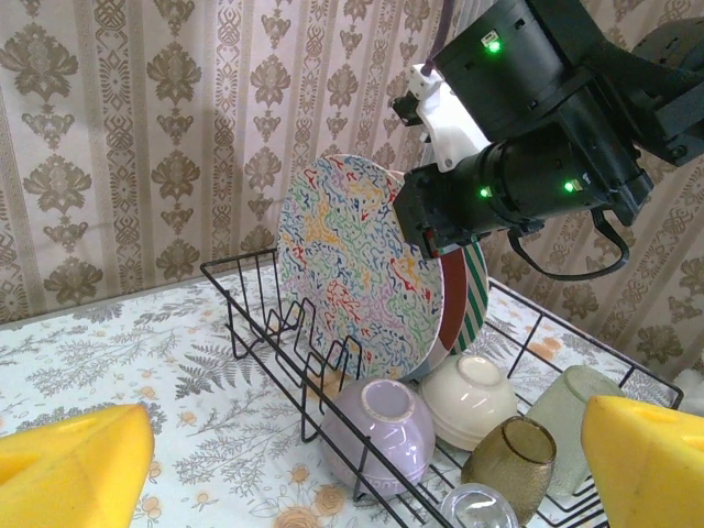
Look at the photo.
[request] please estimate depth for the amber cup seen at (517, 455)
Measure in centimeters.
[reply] 35.9 cm.
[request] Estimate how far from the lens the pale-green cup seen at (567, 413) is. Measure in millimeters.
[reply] 394 mm.
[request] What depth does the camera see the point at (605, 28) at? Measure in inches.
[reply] 27.0 in.
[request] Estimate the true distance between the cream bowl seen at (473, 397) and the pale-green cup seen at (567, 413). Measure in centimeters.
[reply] 8.8 cm.
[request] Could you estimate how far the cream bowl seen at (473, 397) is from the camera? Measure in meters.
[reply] 0.441 m.
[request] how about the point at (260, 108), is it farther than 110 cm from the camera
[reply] No.
